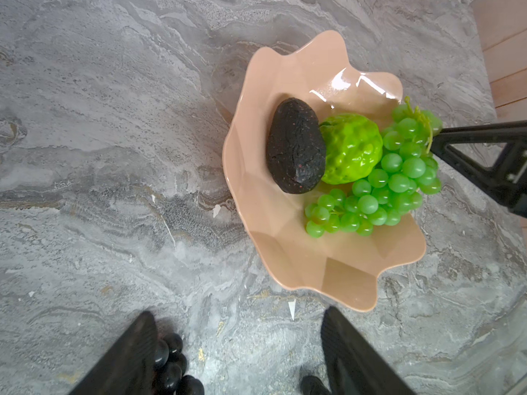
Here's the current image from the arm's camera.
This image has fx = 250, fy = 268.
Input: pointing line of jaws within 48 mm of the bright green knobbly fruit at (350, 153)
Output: No
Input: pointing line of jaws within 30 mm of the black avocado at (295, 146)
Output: No
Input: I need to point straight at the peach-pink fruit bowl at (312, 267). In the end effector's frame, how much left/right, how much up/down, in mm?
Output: The gripper should go 74 mm to the right and 89 mm down.
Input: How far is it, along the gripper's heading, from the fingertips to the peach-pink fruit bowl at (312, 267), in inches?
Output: 4.6 in ahead.
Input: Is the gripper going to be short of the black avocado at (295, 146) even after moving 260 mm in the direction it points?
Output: No
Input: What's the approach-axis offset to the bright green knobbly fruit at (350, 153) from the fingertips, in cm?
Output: Looks like 16.1 cm.
